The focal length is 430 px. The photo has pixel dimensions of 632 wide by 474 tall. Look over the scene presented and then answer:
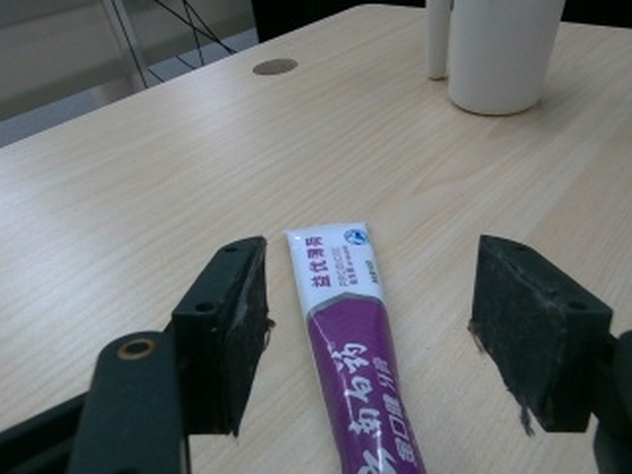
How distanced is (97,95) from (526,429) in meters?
2.118

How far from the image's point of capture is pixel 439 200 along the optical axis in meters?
0.248

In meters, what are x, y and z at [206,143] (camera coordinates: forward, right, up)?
(0.342, -0.086, 0.074)

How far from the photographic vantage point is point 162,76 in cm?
174.4

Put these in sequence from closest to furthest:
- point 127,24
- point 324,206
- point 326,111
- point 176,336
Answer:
point 176,336 → point 324,206 → point 326,111 → point 127,24

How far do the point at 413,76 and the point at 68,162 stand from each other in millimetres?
304

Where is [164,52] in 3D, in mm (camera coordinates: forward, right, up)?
(1572, -543, 667)

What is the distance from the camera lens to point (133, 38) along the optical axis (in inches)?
58.28

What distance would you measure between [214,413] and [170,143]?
0.313 metres

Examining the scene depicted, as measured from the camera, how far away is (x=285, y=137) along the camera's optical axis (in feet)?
1.091

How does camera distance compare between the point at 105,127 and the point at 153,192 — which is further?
the point at 105,127

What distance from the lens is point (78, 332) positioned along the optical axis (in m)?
0.210

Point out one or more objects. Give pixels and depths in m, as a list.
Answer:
- tube [348,336]: 0.156 m
- cup [500,48]: 0.280 m

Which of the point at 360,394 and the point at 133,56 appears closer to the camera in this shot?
the point at 360,394

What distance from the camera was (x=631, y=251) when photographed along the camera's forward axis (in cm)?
19.9

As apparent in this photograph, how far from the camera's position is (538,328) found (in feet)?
0.247

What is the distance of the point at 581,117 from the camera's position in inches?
11.76

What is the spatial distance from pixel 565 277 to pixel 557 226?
16.2 centimetres
